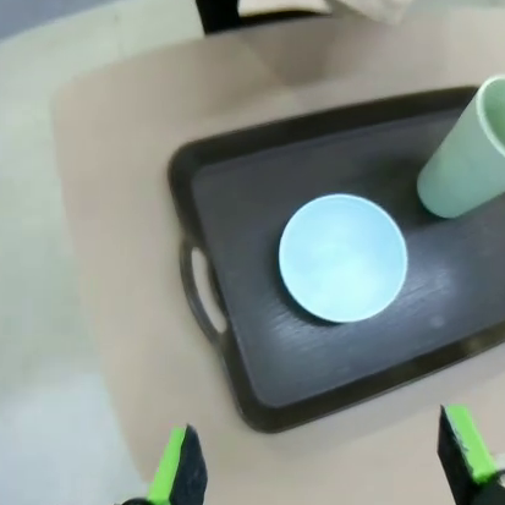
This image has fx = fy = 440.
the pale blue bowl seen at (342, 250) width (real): 12.0 centimeters
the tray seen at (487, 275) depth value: 48.6 centimeters
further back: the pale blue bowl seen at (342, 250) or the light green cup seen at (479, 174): the pale blue bowl
